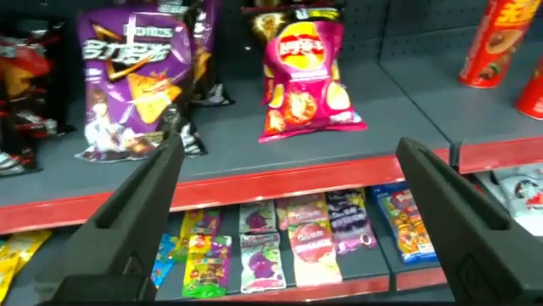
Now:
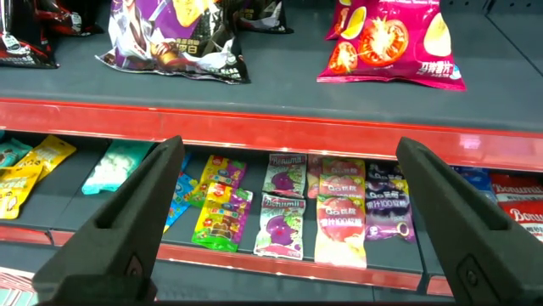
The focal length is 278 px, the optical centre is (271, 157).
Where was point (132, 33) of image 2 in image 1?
[109, 134]
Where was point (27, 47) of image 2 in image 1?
[15, 159]
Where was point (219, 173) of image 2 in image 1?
[197, 225]
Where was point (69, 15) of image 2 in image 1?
[45, 122]
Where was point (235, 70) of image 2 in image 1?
[194, 146]
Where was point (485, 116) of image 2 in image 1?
[381, 147]
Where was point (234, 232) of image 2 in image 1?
[220, 277]
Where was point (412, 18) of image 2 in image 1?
[314, 89]
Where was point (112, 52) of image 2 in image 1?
[90, 150]
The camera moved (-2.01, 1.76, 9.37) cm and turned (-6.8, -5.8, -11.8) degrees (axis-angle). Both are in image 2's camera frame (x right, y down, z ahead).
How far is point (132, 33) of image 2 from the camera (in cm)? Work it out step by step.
In image 1: (109, 134)
Lens distortion: small
Corrected for the turn = (109, 134) rotated by (6.8, 5.8, 11.8) degrees = (152, 73)
Shift in y = 73 - 33 = 40 px
Pixels from centre = 73 - 157 = -84 px
Depth = (focal length × move down - pixels from centre × move ahead) / shift = (278 × 1.76 - (-84) × 9.37) / 40 = (489.28 - (-787.08)) / 40 = 1276.36 / 40 = 31.9 cm
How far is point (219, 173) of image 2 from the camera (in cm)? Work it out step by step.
In image 1: (197, 225)
Lens distortion: small
Corrected for the turn = (197, 225) rotated by (6.8, 5.8, 11.8) degrees = (219, 177)
Shift in y = 177 - 173 = 4 px, too small to triangulate
Estimated depth ≈ 74.7 cm
